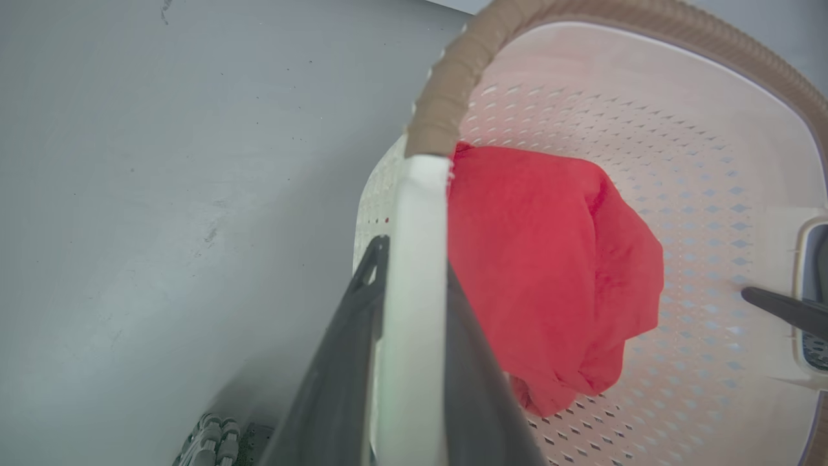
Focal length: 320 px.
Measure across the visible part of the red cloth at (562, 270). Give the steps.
Actual size: about 19.5 cm
Endpoints: (504, 148), (616, 381)
Apparent size = sqrt((616 - 504)^2 + (381 - 148)^2) = 259 px
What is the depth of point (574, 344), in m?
0.21
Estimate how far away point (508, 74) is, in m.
0.16
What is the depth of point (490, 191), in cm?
21.4
